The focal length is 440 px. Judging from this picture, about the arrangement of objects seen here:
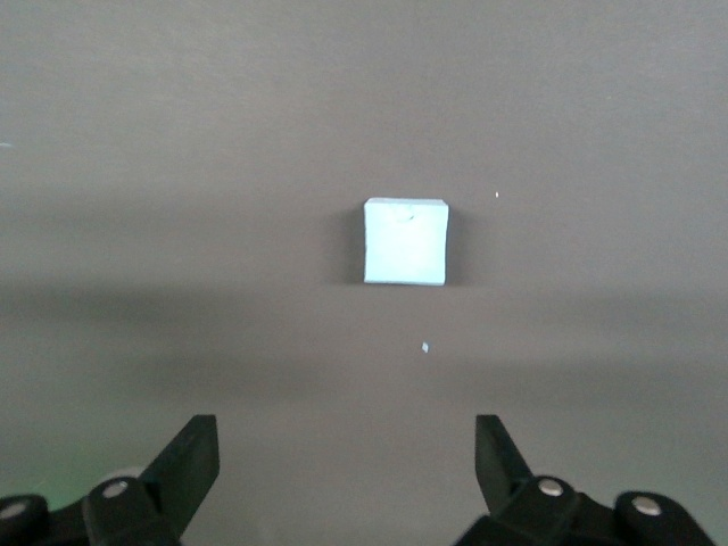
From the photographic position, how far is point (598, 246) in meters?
0.374

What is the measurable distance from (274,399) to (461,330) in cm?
18.9

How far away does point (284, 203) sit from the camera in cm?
37.6

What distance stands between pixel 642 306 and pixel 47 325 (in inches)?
21.55

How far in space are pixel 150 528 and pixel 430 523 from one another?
0.432 meters

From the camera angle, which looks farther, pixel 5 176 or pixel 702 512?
pixel 702 512

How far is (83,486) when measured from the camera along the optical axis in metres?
0.456

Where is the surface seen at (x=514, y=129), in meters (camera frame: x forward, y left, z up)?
(0.354, -0.119, 0.118)

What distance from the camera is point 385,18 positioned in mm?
337

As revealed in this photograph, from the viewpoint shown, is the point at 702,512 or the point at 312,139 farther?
the point at 702,512

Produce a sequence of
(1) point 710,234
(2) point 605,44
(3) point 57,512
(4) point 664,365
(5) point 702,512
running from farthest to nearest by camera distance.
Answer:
(5) point 702,512, (4) point 664,365, (1) point 710,234, (2) point 605,44, (3) point 57,512

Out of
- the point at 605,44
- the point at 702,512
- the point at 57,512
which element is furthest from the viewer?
the point at 702,512

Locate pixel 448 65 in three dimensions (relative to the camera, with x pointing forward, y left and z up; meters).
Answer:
(0.344, -0.064, 0.164)

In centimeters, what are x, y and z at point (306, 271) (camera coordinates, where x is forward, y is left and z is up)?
(39.1, 5.4, 0.3)

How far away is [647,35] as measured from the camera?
1.090 ft

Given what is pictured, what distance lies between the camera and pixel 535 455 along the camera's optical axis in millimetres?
425

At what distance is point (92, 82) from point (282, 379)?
0.301 m

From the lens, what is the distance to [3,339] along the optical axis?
41.9 centimetres

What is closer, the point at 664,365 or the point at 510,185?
the point at 510,185

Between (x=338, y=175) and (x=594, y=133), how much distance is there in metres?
0.210

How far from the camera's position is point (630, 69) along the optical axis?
0.339 m

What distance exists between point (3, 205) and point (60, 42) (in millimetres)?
150

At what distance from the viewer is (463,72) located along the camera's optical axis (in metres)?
0.345
